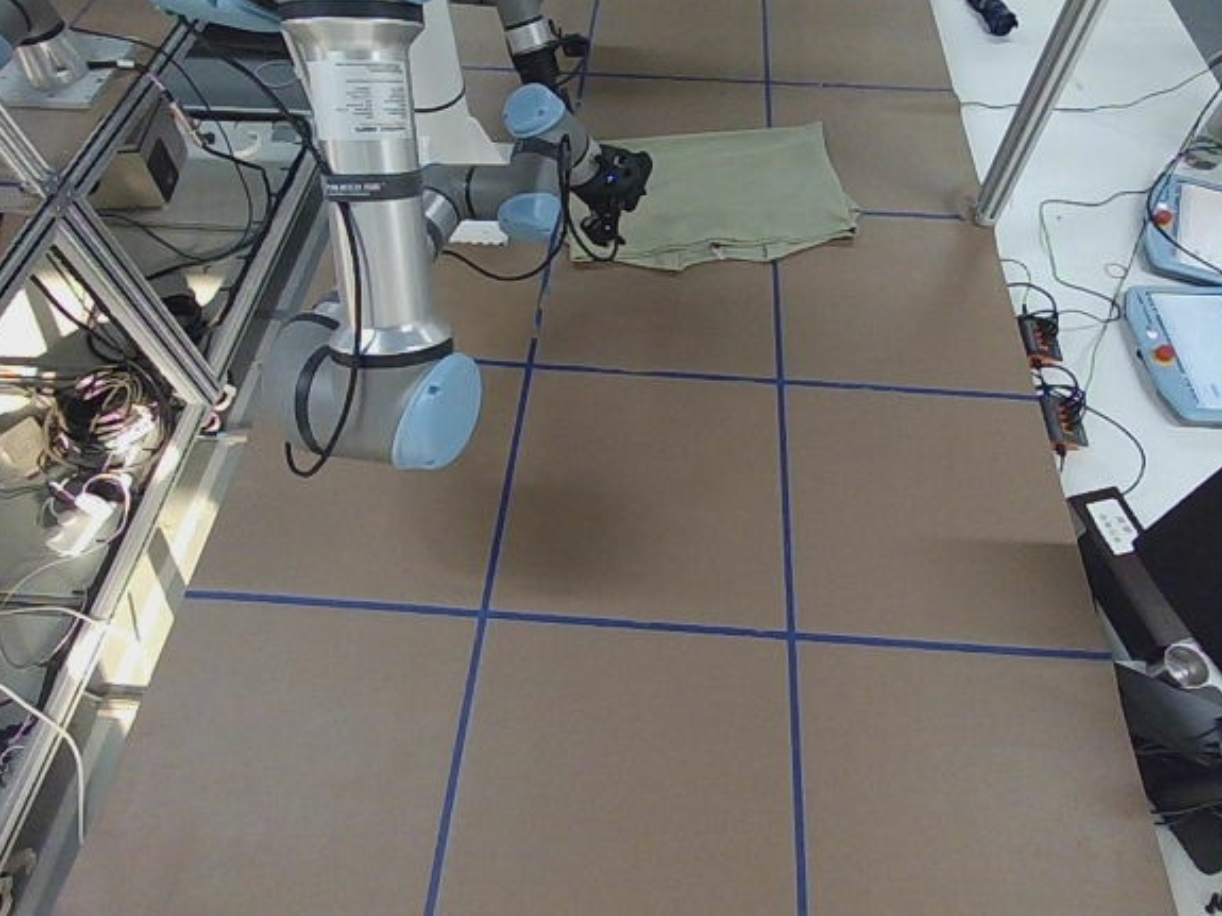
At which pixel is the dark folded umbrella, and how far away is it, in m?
(985, 3), 2.021 m
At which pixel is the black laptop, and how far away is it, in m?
(1212, 596), 0.914 m
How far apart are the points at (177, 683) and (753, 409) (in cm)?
85.3
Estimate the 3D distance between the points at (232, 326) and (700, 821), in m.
1.933
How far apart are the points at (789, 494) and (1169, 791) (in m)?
0.578
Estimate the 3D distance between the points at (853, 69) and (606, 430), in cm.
107.9
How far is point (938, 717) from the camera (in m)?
0.949
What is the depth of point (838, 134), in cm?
158.6
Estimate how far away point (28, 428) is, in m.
1.997
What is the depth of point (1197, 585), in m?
0.931
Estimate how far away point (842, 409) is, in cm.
120.9
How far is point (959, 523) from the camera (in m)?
1.095
